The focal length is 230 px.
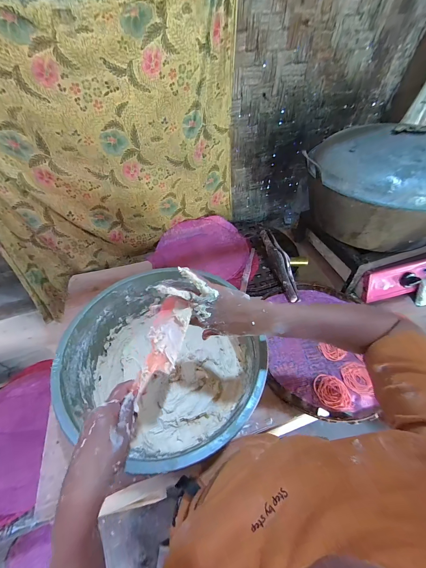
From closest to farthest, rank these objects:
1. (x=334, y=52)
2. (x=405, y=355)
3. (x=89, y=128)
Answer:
(x=405, y=355) → (x=89, y=128) → (x=334, y=52)

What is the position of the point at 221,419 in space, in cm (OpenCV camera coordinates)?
(1.8, 28.5, 48.1)

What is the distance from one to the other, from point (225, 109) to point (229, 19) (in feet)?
0.627

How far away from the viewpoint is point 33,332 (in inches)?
39.39

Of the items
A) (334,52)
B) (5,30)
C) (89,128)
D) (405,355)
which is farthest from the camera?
(334,52)

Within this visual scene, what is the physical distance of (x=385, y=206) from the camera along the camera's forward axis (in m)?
0.522

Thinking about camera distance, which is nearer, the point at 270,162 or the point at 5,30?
the point at 5,30

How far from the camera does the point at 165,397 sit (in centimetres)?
49.1

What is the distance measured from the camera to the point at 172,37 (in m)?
0.534

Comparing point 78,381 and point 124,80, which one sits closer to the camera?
point 78,381

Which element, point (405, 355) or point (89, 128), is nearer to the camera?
point (405, 355)

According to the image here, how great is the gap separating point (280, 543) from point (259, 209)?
1.105 meters

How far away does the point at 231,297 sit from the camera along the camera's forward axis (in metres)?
0.356

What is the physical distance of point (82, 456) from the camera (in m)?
0.247

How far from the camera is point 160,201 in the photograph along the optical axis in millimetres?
809

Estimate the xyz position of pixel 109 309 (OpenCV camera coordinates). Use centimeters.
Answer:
(-25.8, 6.4, 56.8)

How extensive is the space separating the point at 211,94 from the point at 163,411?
85.6cm

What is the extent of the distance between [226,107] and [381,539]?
95.1 centimetres

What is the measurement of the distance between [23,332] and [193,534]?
108.4 centimetres

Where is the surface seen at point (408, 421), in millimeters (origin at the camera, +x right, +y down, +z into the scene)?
(190, 133, 222)

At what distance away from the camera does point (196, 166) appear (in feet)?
2.555

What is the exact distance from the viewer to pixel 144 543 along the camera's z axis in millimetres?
1076

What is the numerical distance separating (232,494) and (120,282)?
470 millimetres
